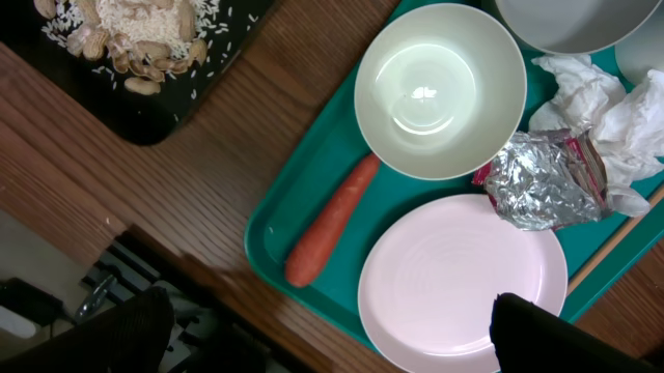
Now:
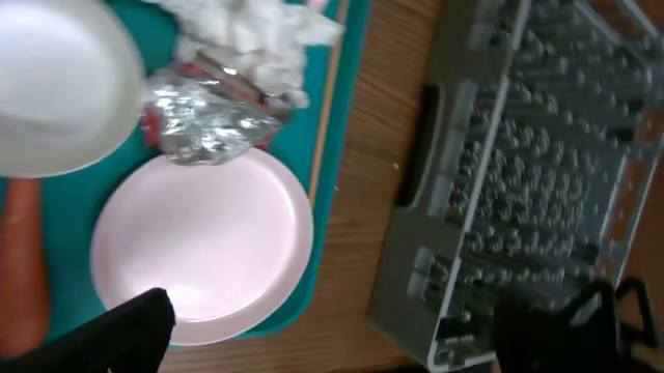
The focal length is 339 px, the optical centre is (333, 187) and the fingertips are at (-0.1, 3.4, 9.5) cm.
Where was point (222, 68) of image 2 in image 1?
[594, 152]
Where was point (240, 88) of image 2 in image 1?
[595, 175]
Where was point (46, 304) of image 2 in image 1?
[326, 259]
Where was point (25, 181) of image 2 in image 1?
[375, 162]
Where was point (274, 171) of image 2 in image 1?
[546, 254]
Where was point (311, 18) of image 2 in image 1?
out of view
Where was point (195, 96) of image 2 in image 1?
[528, 157]
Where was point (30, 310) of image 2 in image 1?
[319, 258]
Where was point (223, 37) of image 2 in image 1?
[586, 120]
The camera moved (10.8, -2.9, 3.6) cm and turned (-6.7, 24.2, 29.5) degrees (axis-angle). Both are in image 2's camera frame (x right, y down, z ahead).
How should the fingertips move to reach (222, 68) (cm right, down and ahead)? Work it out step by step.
Match in image 1: (594, 152)
Lens distortion: small
Without the rotation = (594, 152) rotated by (6.7, -24.2, -29.5) degrees = (373, 48)
Shift in x = 373 - 222 = 151 px
Pixels from centre = 373 - 333 = 40 px
Depth = (focal length * move right - pixels from centre * move ahead) / shift = (339 * 10.8 - 40 * 3.6) / 151 = (3661.2 - 144) / 151 = 3517.2 / 151 = 23.3 cm
Right of the camera = (x - centre x) * depth / focal length = (222 - 333) * 23.3 / 339 = -7.6 cm
Down from the camera = (y - centre y) * depth / focal length = (68 - 187) * 23.3 / 339 = -8.2 cm
From the fingertips = (right, down, depth) - fingertips = (-7.6, -8.2, 23.3) - (-0.1, 3.4, 9.5) = (-7.5, -11.6, 13.8) cm
Would the fingertips close on that exact spot? no
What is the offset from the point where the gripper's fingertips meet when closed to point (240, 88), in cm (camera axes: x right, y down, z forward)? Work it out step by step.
Match in image 1: (595, 175)
Lens distortion: small
Without the rotation = (595, 175) rotated by (6.7, -24.2, -29.5) degrees = (382, 66)
Shift in x = 382 - 240 = 142 px
Pixels from centre = 382 - 333 = 49 px
Depth = (focal length * move right - pixels from centre * move ahead) / shift = (339 * 10.8 - 49 * 3.6) / 142 = (3661.2 - 176.4) / 142 = 3484.8 / 142 = 24.5 cm
Right of the camera = (x - centre x) * depth / focal length = (240 - 333) * 24.5 / 339 = -6.7 cm
Down from the camera = (y - centre y) * depth / focal length = (88 - 187) * 24.5 / 339 = -7.2 cm
From the fingertips = (right, down, depth) - fingertips = (-6.7, -7.2, 24.5) - (-0.1, 3.4, 9.5) = (-6.6, -10.6, 15.0) cm
Would the fingertips close on that exact spot? no
